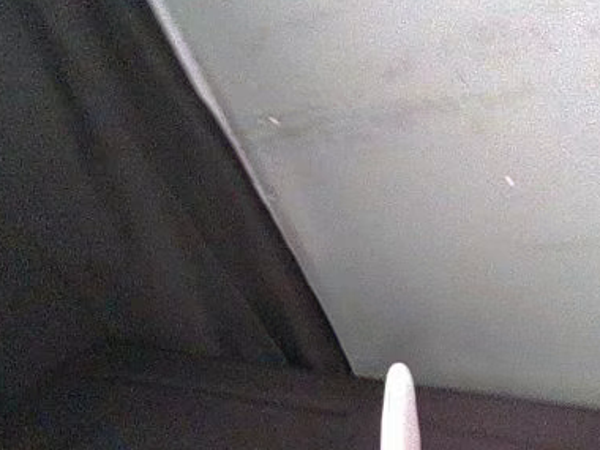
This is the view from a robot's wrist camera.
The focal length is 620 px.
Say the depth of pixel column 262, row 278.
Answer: It's about 39.3 inches away.
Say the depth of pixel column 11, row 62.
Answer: It's about 33.8 inches away.
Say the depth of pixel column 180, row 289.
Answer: It's about 38.9 inches away.
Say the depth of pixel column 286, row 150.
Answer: It's about 35.7 inches away.
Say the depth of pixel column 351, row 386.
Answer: It's about 21.2 inches away.
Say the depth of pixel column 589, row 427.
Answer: It's about 14.8 inches away.
